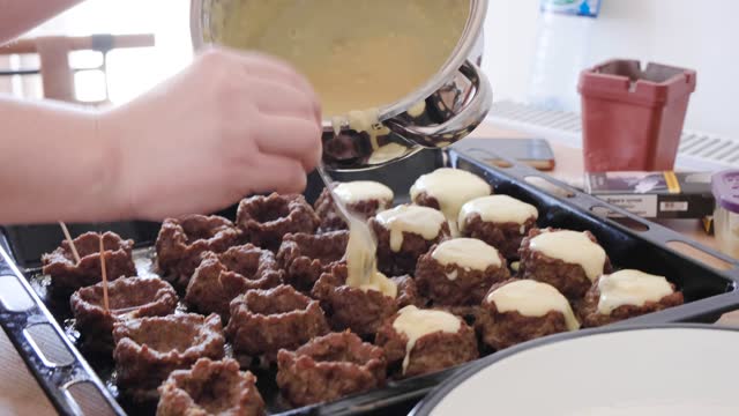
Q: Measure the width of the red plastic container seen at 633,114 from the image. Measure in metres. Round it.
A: 0.10 metres
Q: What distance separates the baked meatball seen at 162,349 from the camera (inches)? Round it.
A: 33 inches
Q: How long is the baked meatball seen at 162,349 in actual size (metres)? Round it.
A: 0.07 metres
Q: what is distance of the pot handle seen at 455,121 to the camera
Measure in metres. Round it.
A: 0.83 metres
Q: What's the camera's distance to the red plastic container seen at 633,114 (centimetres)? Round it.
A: 112 centimetres
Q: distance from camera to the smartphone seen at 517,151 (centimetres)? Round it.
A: 120 centimetres
